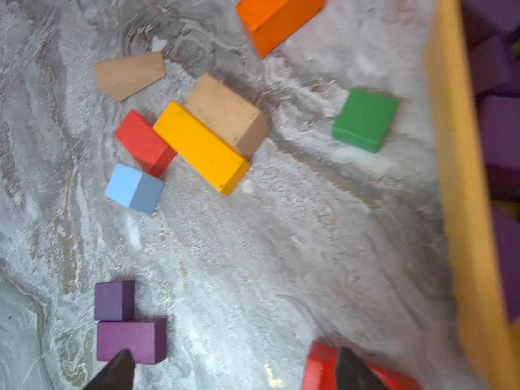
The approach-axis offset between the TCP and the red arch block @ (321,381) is 2.5 centimeters.
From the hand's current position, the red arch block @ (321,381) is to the right.
